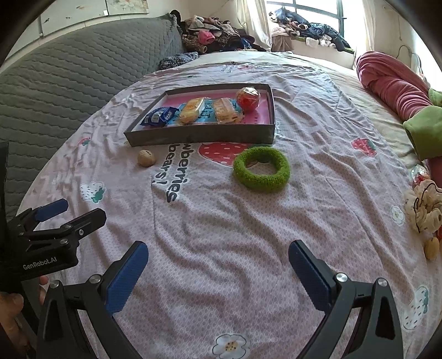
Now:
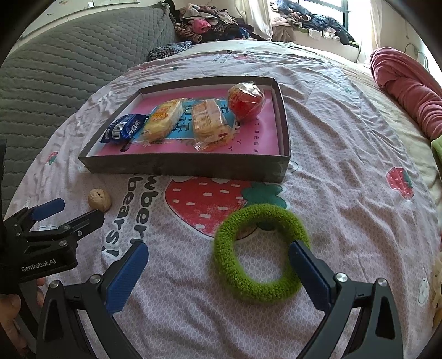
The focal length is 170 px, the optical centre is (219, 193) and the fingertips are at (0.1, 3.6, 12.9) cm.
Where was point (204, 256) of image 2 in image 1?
[228, 174]
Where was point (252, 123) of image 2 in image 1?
[253, 113]
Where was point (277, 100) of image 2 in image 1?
[270, 98]
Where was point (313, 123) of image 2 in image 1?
[295, 113]
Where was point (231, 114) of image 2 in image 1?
[239, 108]
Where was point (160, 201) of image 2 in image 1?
[196, 154]
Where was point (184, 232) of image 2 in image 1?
[214, 165]
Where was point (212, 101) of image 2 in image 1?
[226, 98]
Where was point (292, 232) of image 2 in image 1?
[278, 162]
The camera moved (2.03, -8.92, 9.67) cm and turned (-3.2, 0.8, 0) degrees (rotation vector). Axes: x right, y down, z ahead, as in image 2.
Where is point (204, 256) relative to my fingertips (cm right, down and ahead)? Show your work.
Same point in image 1: (228, 174)
Lens distortion: small
With the camera's turn undone = (228, 174) rotated by (3.2, -0.8, 0) degrees = (226, 164)
Disparity in y = 164 - 256 = -92 px
Pixels from centre = 164 - 193 = -29 px
Depth = (focal length * move down - pixels from centre * move ahead) / disparity = (170 * (-8.92) - (-29) * 9.67) / (-92) = (-1516.4 - (-280.43)) / (-92) = -1235.97 / (-92) = 13.4 cm
Right of the camera: about -1.2 cm
Down from the camera: about 5.3 cm
From the fingertips = (right, down, depth) - fingertips = (-1.2, 5.3, 13.4) - (0.1, 3.6, 12.9) = (-1.3, 1.7, 0.5) cm
Between the fingers? maybe
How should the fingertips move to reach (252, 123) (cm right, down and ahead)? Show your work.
Same point in image 1: (253, 113)
Lens distortion: too large to triangulate
Estimated depth: about 22.3 cm
Right of the camera: about 4.7 cm
Down from the camera: about -9.8 cm
From the fingertips = (right, down, depth) - fingertips = (4.7, -9.8, 22.3) - (0.1, 3.6, 12.9) = (4.6, -13.4, 9.4) cm
Between the fingers? no
